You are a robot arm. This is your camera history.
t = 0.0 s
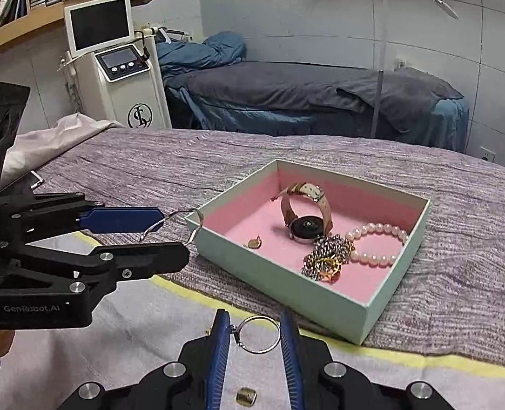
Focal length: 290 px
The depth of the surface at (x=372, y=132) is 78 centimetres.
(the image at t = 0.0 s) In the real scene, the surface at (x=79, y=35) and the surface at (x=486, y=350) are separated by 161 centimetres, point to point.
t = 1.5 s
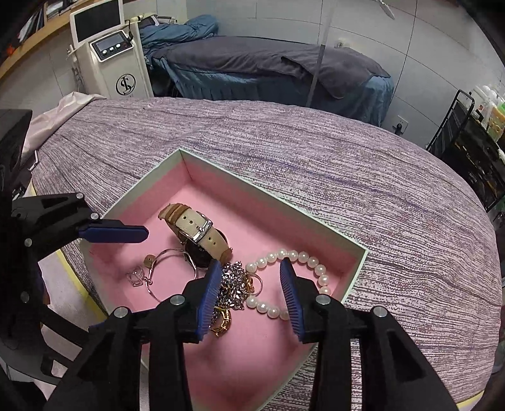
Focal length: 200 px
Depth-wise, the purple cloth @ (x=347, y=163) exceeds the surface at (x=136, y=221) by 4 centimetres.
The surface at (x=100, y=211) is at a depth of 21 centimetres.
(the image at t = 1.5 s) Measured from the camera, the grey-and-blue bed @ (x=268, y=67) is 60 centimetres away.
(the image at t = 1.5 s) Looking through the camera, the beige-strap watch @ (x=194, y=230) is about 12 centimetres away.
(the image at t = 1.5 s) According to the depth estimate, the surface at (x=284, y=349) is 12 centimetres from the camera.
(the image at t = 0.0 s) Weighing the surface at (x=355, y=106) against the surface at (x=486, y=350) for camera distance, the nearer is the surface at (x=486, y=350).
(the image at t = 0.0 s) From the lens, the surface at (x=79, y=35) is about 100 centimetres away.
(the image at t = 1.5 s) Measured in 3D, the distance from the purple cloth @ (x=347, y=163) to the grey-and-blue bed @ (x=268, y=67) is 60 centimetres.
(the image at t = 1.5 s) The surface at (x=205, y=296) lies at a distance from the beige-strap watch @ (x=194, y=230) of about 5 centimetres.
